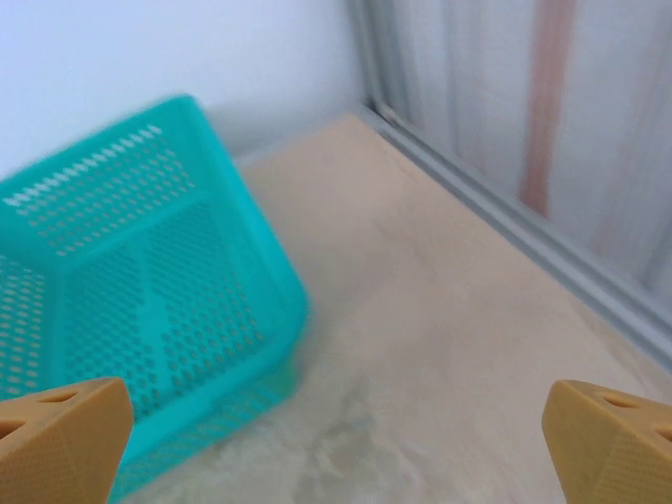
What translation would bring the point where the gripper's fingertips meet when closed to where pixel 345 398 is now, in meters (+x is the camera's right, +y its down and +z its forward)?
(0.008, 0.068, 0.188)

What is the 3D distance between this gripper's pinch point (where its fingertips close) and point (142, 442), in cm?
13.6

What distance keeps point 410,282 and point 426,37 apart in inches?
10.18

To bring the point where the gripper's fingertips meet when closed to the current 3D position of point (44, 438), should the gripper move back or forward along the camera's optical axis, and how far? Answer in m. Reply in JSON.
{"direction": "back", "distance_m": 0.025}

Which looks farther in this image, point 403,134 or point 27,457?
point 403,134

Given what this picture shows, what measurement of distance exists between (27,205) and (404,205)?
1.246 feet

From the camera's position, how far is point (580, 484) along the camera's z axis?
3.22 inches

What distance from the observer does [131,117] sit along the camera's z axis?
0.421m

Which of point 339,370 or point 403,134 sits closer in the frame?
point 339,370

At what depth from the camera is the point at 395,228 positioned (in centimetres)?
37.1

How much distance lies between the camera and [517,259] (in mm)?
317

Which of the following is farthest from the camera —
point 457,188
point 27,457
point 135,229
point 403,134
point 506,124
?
point 403,134

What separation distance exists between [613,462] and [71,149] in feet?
1.584

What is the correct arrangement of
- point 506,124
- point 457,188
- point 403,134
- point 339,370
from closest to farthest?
point 339,370, point 506,124, point 457,188, point 403,134

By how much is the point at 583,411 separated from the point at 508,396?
194 millimetres

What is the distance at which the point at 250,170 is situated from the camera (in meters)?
0.489

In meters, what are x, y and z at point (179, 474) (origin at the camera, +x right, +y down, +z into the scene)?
(-0.105, 0.152, 0.278)

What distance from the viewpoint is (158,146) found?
44.1cm

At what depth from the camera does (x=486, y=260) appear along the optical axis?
0.324 metres

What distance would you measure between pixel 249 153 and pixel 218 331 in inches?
12.30

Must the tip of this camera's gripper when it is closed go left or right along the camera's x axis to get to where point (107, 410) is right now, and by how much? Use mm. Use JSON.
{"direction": "left", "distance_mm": 49}

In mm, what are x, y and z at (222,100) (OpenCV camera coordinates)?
(-142, -190, 525)

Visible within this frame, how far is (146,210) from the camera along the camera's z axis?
46.6cm

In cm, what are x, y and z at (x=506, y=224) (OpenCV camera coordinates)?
(15.1, -2.2, 36.1)

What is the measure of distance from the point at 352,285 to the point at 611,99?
222 mm

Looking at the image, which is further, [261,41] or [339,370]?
[261,41]

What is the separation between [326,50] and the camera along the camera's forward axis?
0.550 metres
